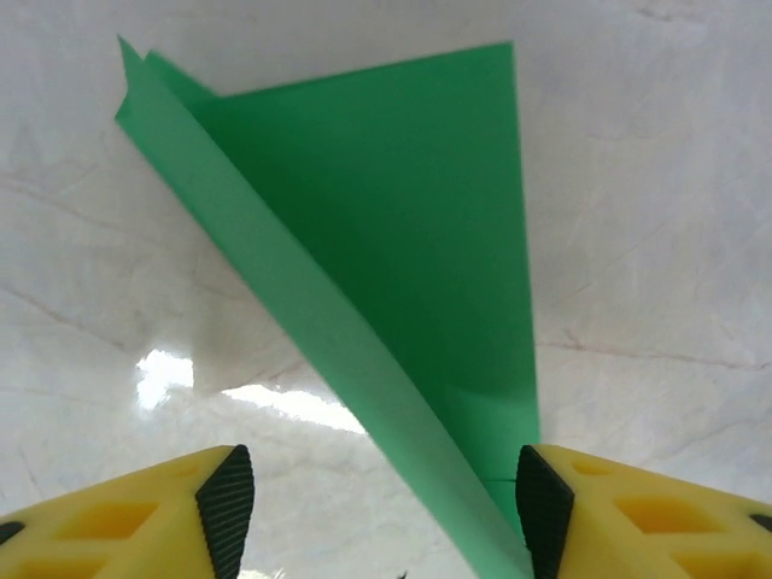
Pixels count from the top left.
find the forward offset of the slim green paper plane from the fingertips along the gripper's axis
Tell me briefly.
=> I'd say 3.8cm.
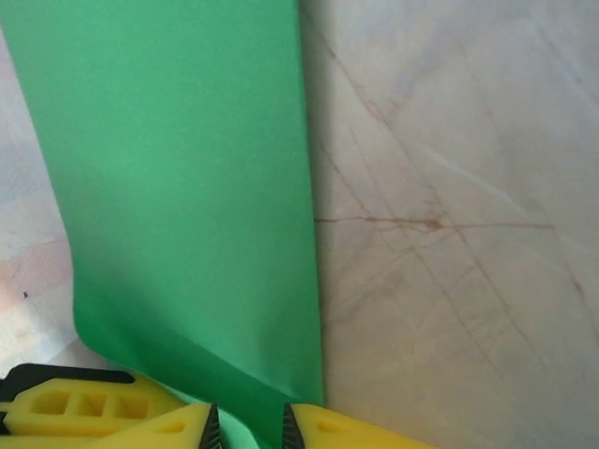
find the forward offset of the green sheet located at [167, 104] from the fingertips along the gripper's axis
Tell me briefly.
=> I'd say 2.2cm.
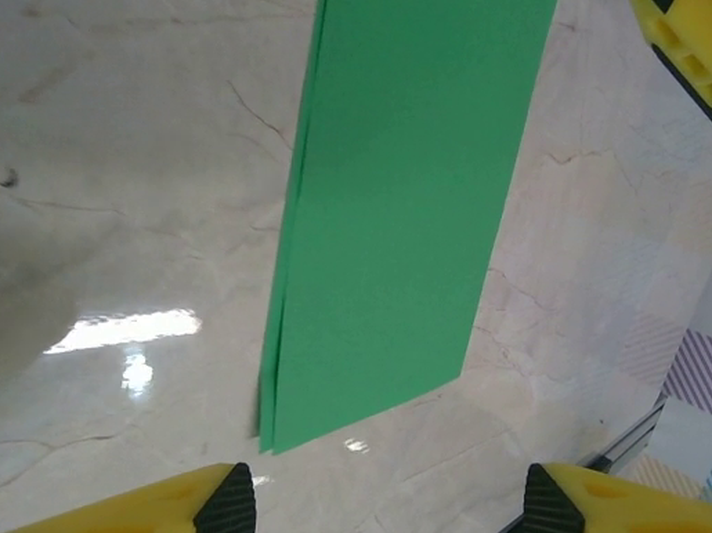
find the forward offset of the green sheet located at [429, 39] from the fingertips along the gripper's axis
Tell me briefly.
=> I'd say 8.8cm.
